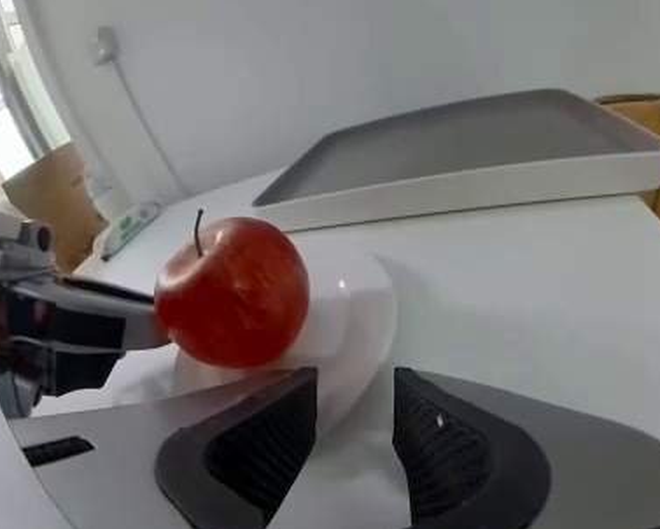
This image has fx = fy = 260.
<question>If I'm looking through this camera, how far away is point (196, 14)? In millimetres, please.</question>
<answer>Approximately 407mm.</answer>
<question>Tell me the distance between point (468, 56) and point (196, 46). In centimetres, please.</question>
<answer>Approximately 59cm.</answer>
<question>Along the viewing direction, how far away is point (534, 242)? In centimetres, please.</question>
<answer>Approximately 14cm.</answer>
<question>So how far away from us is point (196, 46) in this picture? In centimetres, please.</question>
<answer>Approximately 46cm.</answer>
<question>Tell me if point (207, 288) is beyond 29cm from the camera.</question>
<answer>No.</answer>
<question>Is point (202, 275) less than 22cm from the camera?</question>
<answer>Yes.</answer>
